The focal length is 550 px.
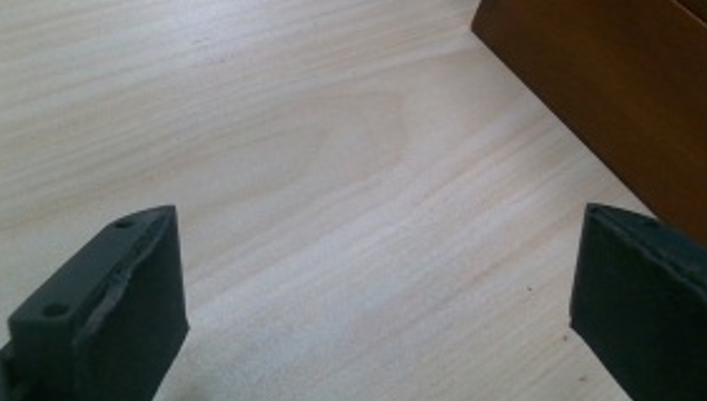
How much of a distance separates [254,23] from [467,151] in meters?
0.084

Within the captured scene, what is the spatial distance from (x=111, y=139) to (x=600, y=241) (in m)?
0.127

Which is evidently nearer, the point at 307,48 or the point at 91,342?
the point at 91,342

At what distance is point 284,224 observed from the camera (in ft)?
0.480

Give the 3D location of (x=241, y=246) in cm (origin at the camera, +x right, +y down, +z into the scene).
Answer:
(-2.9, 1.2, 14.0)

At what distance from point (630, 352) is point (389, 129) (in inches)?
4.07

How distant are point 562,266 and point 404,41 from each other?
0.094 metres

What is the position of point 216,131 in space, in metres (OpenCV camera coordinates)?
(-0.040, -0.020, 0.159)

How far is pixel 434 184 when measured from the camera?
162mm

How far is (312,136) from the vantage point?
6.45 inches

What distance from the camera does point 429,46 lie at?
0.637 ft

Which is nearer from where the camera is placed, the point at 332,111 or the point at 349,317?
the point at 349,317

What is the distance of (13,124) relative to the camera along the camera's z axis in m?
0.147

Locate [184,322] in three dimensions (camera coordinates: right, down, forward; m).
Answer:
(-0.030, 0.021, 0.094)

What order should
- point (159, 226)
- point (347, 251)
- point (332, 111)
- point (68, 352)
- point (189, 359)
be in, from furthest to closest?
1. point (332, 111)
2. point (347, 251)
3. point (189, 359)
4. point (159, 226)
5. point (68, 352)

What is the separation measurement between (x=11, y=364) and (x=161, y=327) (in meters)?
0.024

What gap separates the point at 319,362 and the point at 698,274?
8.2cm

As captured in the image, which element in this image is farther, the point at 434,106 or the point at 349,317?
the point at 434,106

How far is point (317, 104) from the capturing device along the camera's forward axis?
171 millimetres

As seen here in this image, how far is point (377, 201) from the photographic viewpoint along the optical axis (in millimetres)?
155

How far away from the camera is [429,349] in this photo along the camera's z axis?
135mm

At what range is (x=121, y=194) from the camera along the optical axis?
142mm

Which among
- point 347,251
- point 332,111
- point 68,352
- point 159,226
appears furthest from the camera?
point 332,111
